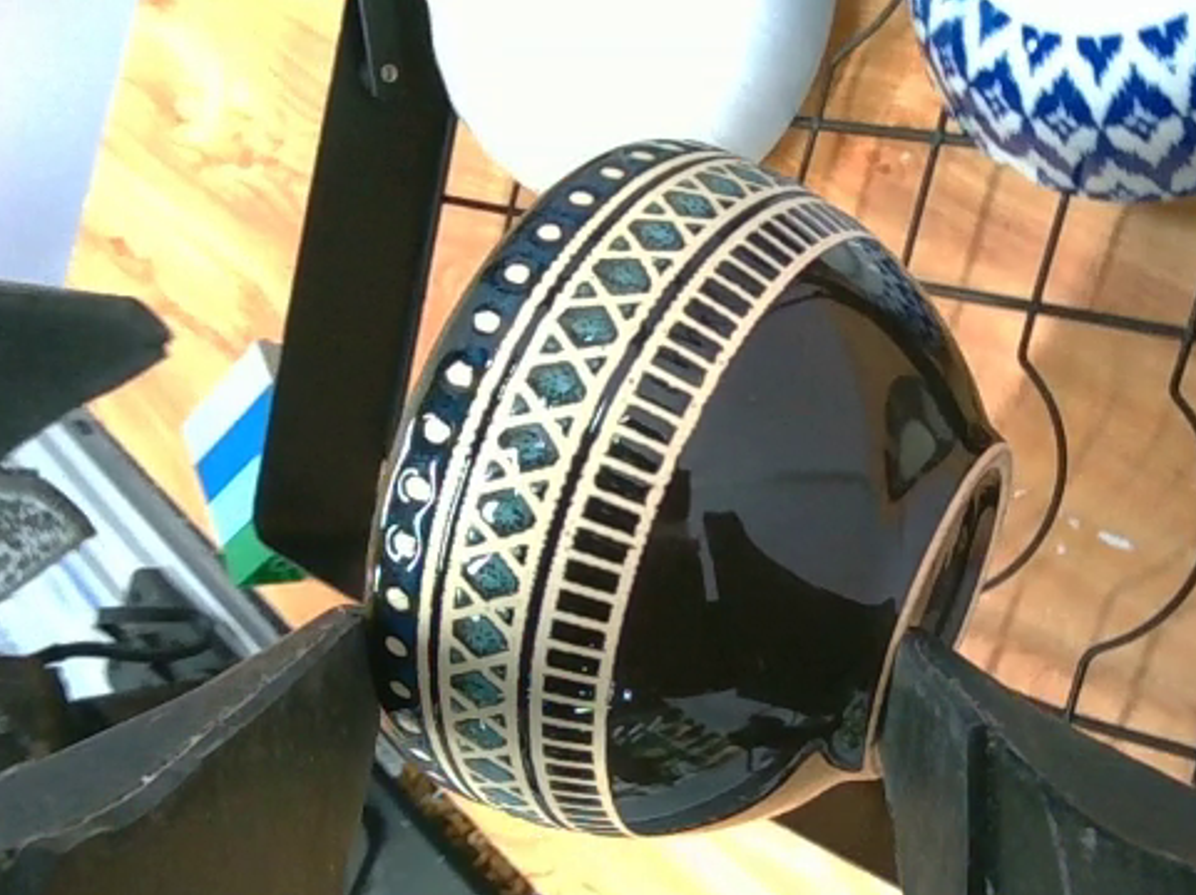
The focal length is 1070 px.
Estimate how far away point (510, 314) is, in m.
0.13
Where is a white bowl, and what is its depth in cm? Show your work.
Location: (625, 28)
Edge pixels: (436, 54), (821, 54)
Apparent size = 821 - 436 = 385 px
Real size ≈ 10.0 cm
Depth = focal length · real size / apparent size = 1070 · 10.0 / 385 = 27.8 cm
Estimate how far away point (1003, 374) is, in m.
0.28
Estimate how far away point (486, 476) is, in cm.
12.5
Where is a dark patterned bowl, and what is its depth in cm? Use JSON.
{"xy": [692, 483], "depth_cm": 12.3}
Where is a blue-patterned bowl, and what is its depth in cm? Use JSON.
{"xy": [1152, 48], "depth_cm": 19.7}
